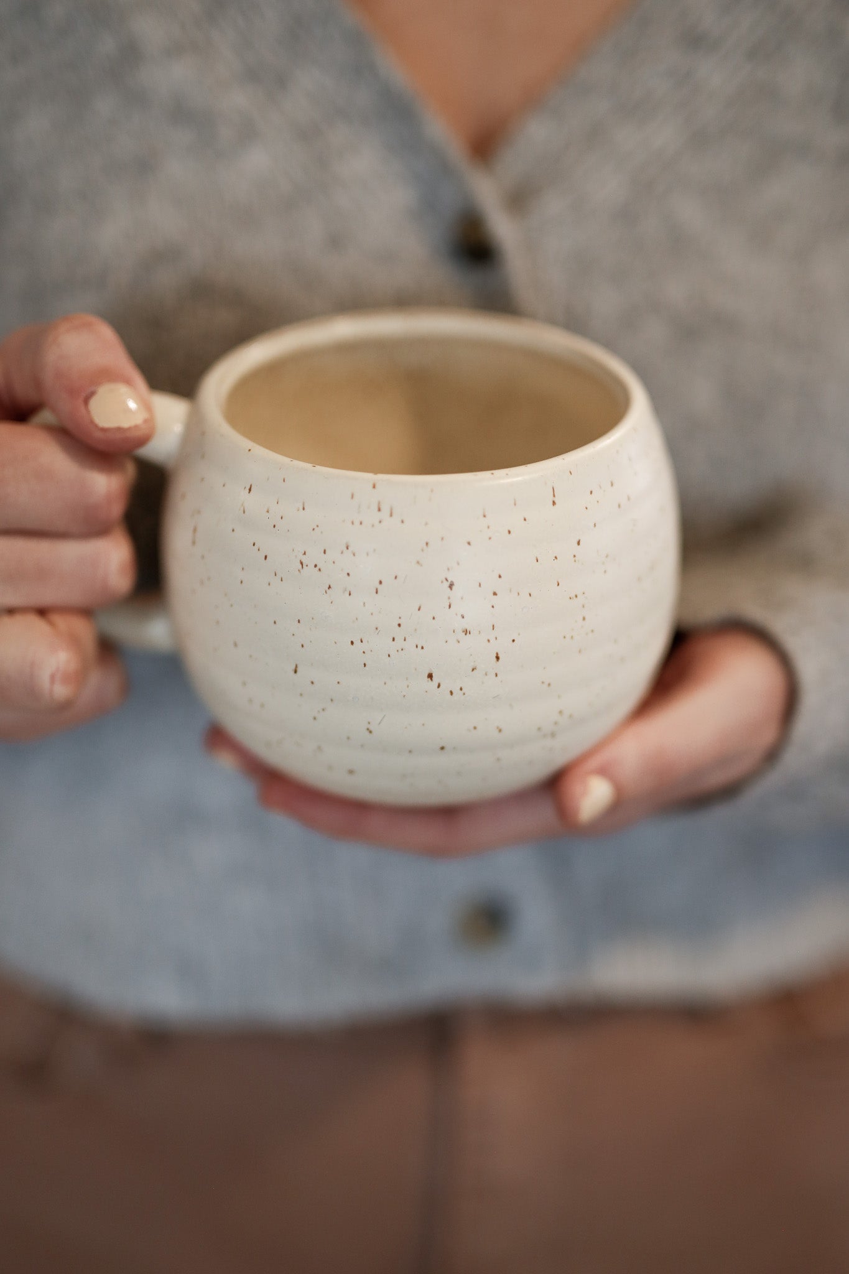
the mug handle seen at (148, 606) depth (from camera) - 12.8 inches
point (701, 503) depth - 16.1 inches
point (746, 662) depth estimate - 13.5 inches
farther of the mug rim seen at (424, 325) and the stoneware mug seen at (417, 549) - the mug rim
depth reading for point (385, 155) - 14.1 inches
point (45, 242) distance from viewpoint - 14.0 inches
